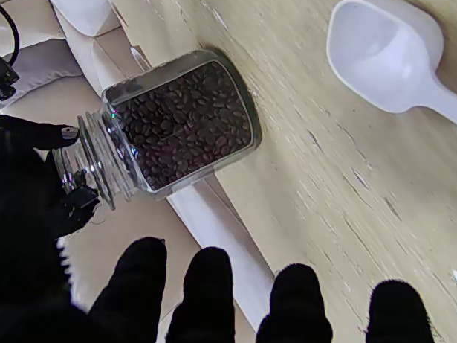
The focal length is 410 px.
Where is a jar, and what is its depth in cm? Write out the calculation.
Location: (173, 128)
Edges: (130, 79), (178, 189)
Apparent span = √((178 - 130)² + (189 - 79)²) = 120 px
Real span ≈ 11.0 cm
Depth = focal length · real span / apparent span = 410 · 11.0 / 120 = 37.6 cm
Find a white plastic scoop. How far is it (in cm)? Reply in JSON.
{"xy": [385, 35], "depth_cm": 15.5}
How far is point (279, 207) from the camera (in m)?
0.44
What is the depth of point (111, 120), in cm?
35.5
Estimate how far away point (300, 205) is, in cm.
37.7
